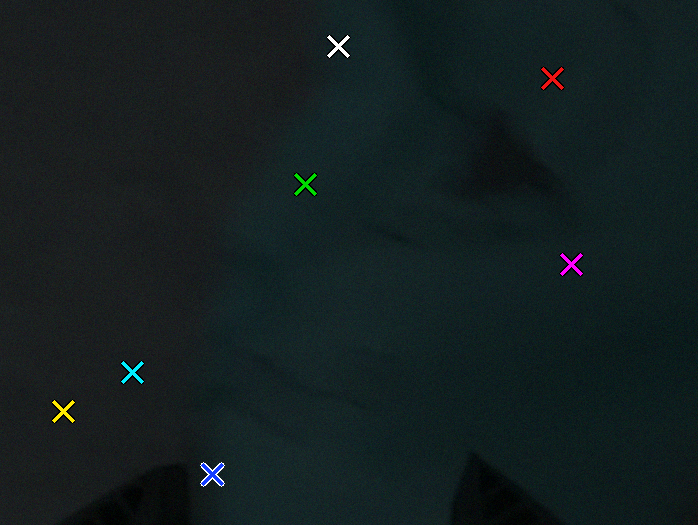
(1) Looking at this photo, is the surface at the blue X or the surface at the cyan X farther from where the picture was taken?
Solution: surface at the cyan X
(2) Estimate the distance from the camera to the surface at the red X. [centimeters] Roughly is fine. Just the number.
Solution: 30
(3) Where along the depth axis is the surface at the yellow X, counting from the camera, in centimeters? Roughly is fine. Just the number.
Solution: 31
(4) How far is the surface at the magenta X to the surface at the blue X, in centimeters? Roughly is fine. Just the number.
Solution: 11
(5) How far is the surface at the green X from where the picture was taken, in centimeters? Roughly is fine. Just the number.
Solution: 26
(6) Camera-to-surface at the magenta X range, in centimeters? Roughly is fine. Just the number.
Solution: 26
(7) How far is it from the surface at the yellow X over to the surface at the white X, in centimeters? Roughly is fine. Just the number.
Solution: 15
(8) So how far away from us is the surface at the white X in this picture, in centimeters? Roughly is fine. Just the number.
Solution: 29
